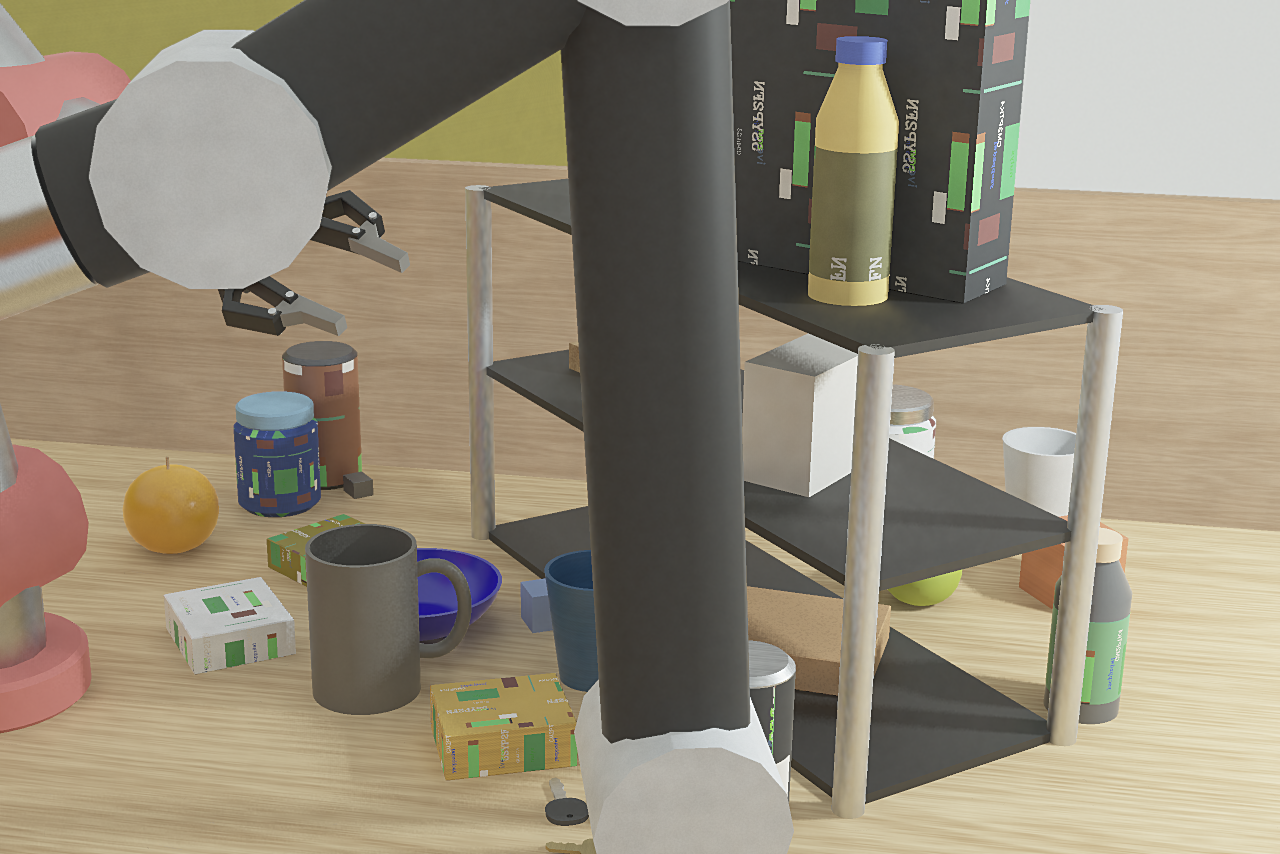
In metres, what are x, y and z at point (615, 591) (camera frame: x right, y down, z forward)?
(-0.012, 0.079, 0.849)

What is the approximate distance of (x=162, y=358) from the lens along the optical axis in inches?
76.96

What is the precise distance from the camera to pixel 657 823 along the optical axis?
85.9 centimetres

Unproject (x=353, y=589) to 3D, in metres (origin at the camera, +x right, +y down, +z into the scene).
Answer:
(-0.189, 0.107, 1.169)

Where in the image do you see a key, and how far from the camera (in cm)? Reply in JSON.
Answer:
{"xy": [572, 847], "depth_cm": 104.7}

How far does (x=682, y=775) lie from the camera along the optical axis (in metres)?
0.852

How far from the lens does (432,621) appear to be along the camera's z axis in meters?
1.269

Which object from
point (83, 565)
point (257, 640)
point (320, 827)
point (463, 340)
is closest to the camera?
point (320, 827)

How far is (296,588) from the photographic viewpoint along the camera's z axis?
139.1 cm

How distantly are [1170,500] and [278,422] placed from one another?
91.1cm

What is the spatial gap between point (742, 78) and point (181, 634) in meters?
0.557

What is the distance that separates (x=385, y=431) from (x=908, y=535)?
0.937 m

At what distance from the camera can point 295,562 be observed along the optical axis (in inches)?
54.97

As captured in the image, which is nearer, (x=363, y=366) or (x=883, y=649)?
(x=883, y=649)

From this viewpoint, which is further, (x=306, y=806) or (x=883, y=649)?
(x=883, y=649)

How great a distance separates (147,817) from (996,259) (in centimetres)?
62.5

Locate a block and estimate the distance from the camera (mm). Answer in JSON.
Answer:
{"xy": [799, 415], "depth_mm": 1164}

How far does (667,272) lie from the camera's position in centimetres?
78.5

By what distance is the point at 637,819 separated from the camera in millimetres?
857
